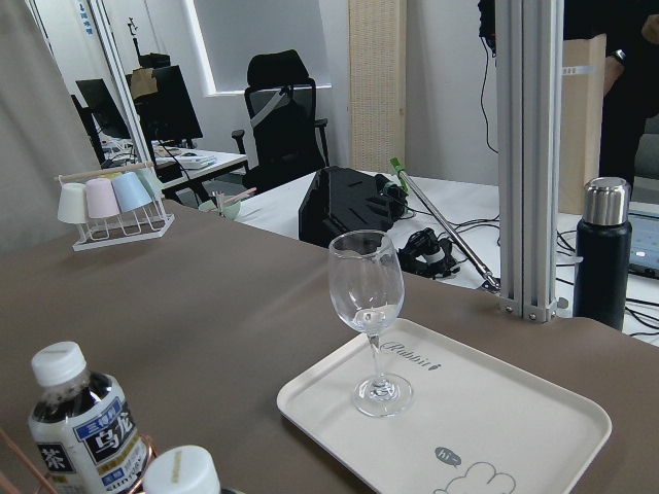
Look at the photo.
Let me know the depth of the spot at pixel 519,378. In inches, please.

The range from the camera to the spot at pixel 519,378 is 21.0 inches.

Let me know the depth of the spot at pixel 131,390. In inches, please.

The range from the camera to the spot at pixel 131,390 is 25.2 inches.

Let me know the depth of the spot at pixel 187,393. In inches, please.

The range from the camera to the spot at pixel 187,393 is 24.2 inches.

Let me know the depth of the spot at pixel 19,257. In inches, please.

The range from the camera to the spot at pixel 19,257 is 47.6 inches.

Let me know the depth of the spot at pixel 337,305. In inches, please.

The range from the camera to the spot at pixel 337,305 is 19.0 inches.

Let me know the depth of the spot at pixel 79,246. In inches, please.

The range from the camera to the spot at pixel 79,246 is 47.1 inches.

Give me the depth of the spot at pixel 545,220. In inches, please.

Relative to the camera, the spot at pixel 545,220 sits at a depth of 22.1 inches.

